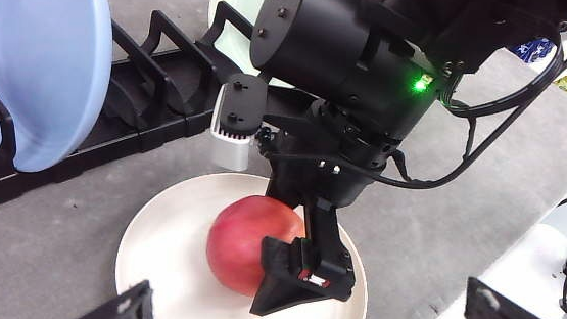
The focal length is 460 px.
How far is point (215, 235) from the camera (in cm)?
33.4
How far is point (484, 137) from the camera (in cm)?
68.1
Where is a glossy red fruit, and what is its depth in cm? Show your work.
Position in the image: (257, 217)
Opposite edges: (217, 277), (280, 203)
Apparent size = sqrt((280 - 217)^2 + (277 - 203)^2) = 97 px
True size ≈ 7.0 cm
Depth = focal length * true size / apparent size = 460 * 7.0 / 97 = 33.2 cm
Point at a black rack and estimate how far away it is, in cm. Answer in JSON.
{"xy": [161, 94], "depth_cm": 43.6}
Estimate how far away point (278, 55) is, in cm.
24.1
